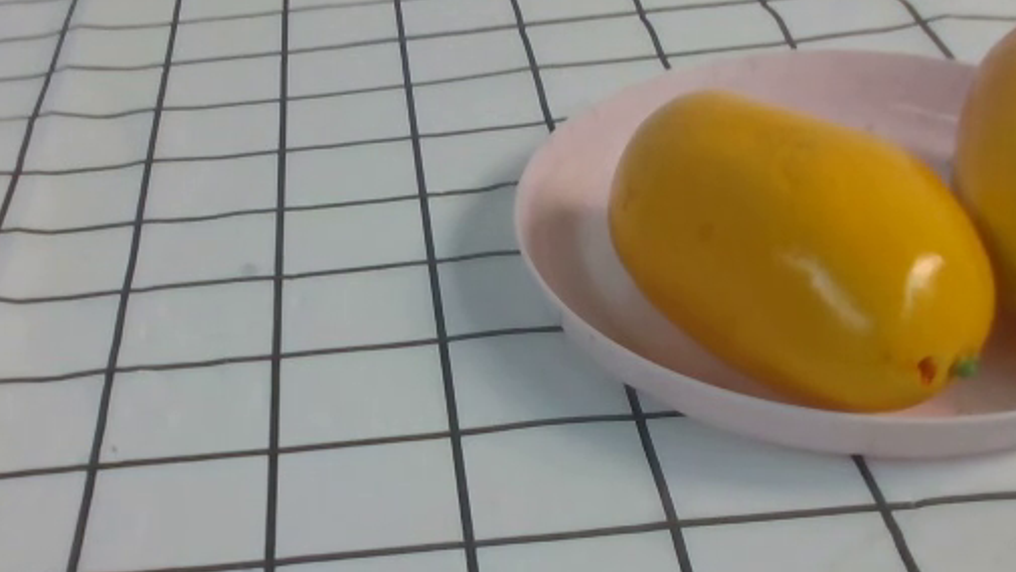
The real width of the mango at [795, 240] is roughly 65 millimetres.
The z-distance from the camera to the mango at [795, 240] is 285 millimetres.
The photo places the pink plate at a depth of 400 millimetres.
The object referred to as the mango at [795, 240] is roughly 108 millimetres long.
